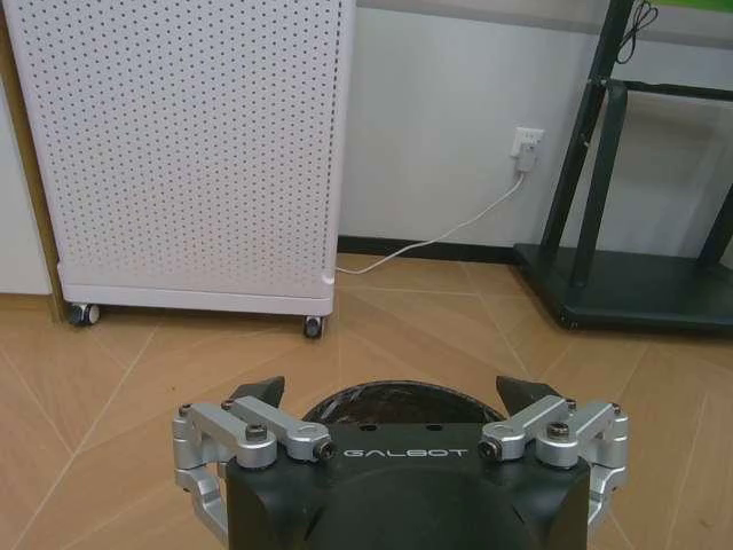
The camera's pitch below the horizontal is 25°.
